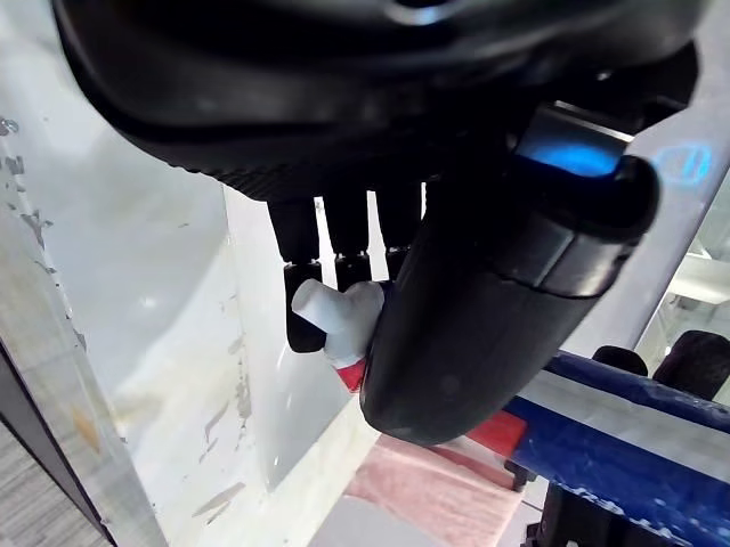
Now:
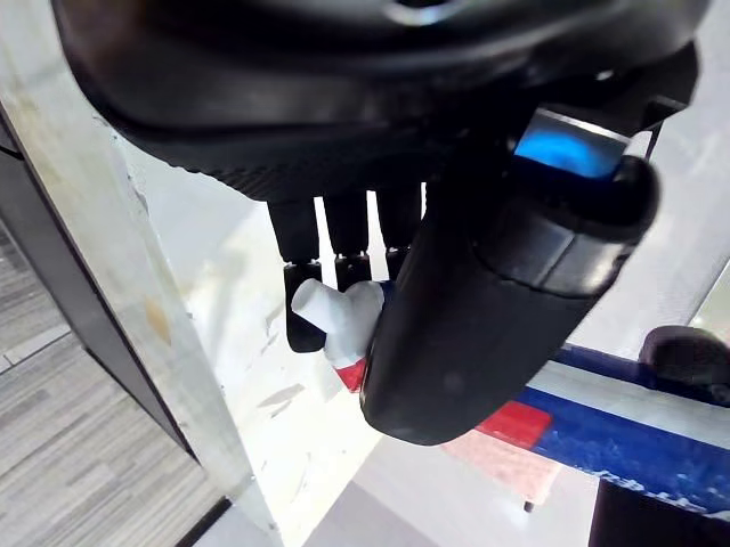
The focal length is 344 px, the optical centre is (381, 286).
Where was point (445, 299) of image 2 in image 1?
on the gripper
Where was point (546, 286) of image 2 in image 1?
on the gripper
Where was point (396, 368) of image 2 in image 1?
on the gripper
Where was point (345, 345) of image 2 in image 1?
moved
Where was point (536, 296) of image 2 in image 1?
on the gripper
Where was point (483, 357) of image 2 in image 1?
on the gripper
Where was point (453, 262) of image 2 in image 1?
on the gripper
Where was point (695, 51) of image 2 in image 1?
on the gripper
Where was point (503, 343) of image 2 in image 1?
on the gripper
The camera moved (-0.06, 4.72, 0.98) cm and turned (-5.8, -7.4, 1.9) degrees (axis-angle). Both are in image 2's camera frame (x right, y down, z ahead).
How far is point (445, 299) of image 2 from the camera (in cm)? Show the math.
Match in image 1: it moves with the camera, so can't triangulate
Depth by eye ≈ 5.9 cm
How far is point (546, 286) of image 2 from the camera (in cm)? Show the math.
Match in image 1: it moves with the camera, so can't triangulate
Depth by eye ≈ 4.8 cm
